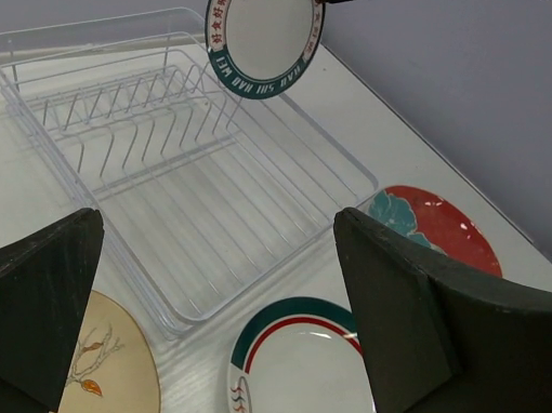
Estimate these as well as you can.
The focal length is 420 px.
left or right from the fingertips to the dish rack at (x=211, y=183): left
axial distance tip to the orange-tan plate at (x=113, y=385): 0.2 inches
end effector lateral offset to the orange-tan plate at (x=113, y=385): left 4.1 inches
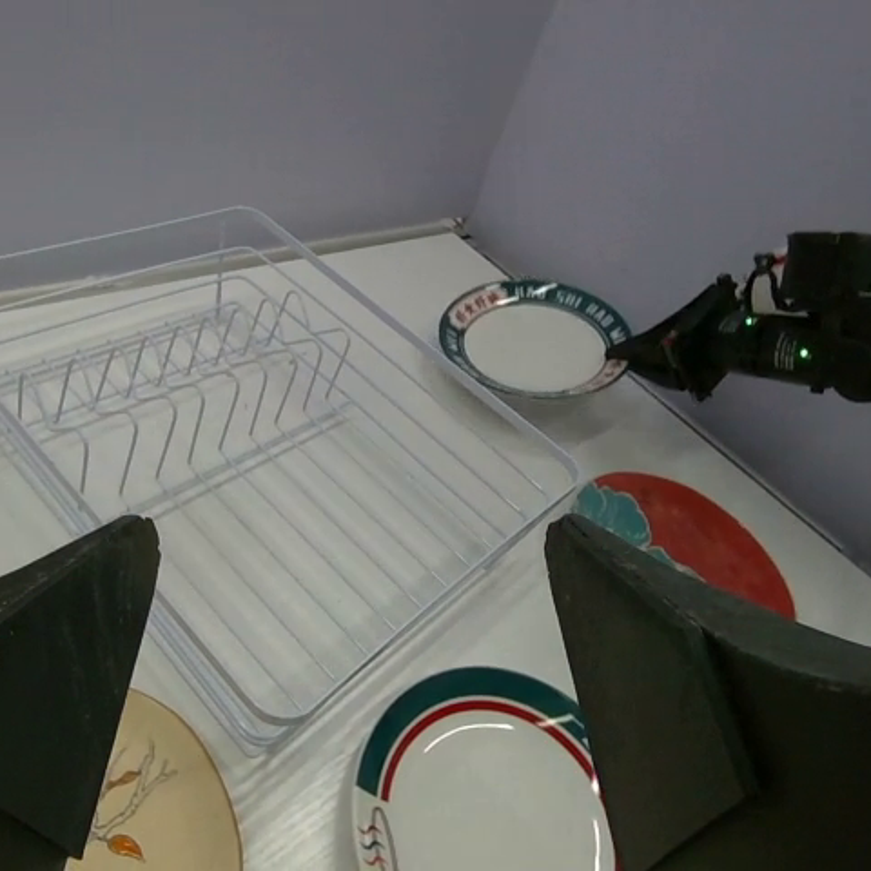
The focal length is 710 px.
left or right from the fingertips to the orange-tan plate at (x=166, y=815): left
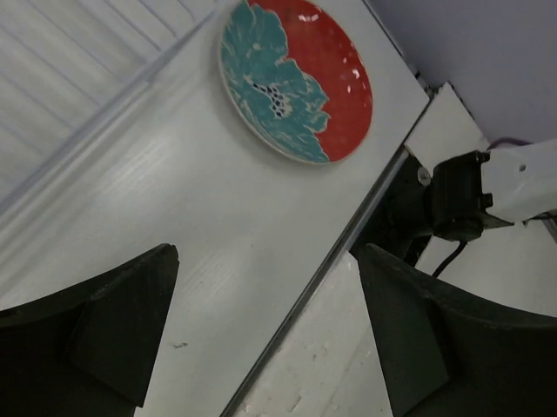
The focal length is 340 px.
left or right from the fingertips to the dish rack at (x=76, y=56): left
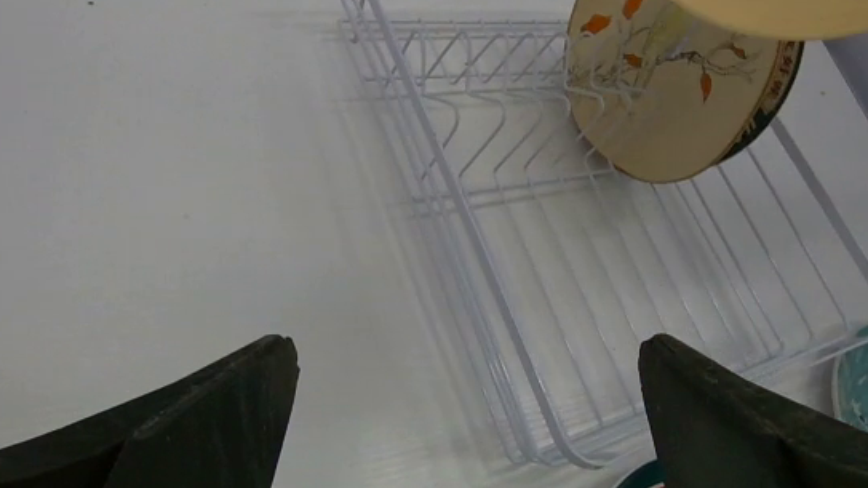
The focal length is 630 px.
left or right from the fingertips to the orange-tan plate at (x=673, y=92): right
